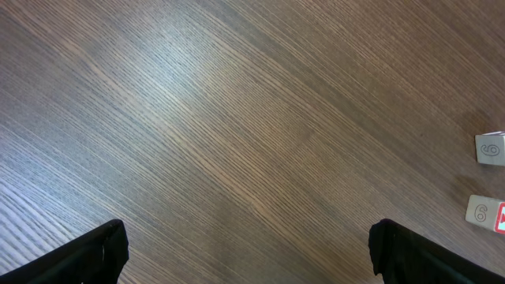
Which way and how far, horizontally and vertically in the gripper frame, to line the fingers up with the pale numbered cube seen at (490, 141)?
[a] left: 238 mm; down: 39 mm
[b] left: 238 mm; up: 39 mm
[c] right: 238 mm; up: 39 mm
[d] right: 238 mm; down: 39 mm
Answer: [d]
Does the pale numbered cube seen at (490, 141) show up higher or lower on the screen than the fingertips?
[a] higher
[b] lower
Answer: [a]
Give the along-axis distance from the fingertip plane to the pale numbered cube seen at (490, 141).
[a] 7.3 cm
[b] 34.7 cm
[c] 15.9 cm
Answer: [c]
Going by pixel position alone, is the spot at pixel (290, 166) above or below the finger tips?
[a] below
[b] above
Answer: [b]
